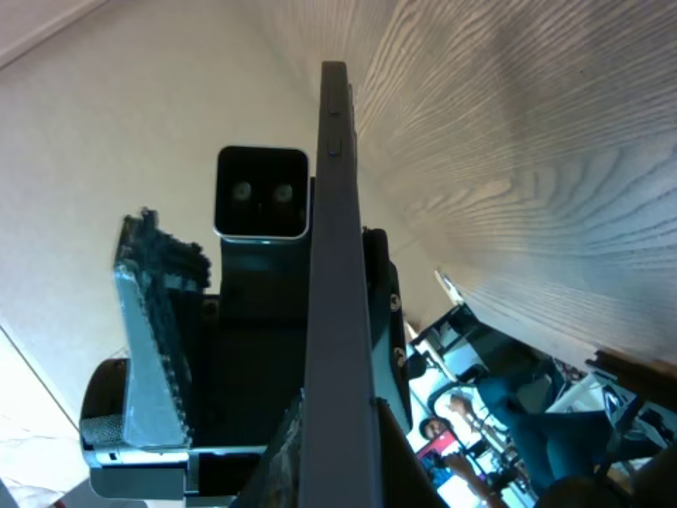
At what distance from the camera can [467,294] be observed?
0.782 metres

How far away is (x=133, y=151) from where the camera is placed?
804 millimetres

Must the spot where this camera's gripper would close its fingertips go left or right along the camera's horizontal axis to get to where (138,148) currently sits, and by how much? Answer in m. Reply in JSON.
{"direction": "left", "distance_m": 0.349}

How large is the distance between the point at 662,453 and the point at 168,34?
2.913 feet

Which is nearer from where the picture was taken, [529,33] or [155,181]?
[529,33]

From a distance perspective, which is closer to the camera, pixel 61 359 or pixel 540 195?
pixel 540 195

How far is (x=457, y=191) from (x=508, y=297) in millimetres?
186

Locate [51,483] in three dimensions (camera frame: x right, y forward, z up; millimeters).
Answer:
(-499, 809, -399)

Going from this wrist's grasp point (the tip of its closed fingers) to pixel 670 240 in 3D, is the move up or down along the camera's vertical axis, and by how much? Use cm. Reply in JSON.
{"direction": "up", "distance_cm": 4.2}

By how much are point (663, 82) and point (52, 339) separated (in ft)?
2.978

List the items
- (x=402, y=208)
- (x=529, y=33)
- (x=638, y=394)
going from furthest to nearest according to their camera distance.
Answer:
(x=402, y=208) > (x=638, y=394) > (x=529, y=33)

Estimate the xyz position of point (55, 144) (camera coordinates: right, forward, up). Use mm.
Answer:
(-484, 794, 187)

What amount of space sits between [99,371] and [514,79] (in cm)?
29.7

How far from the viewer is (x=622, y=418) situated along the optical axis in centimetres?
39.5

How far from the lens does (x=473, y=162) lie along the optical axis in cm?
41.4

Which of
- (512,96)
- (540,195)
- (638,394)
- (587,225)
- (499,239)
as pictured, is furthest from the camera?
(499,239)

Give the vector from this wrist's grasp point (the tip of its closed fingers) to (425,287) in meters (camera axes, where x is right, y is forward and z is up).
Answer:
(0.160, 0.761, -0.028)

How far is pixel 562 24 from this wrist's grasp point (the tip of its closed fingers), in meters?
0.223

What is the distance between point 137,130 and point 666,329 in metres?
0.805

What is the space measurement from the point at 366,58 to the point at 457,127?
0.139 m

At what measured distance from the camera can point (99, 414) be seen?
230 mm

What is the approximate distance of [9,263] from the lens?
0.794 metres

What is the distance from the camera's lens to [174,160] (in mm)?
809

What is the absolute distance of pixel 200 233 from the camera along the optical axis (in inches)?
32.08

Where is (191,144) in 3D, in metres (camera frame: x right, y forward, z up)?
(-0.258, 0.811, 0.192)

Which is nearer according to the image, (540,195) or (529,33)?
(529,33)

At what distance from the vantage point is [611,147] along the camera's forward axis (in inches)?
9.70
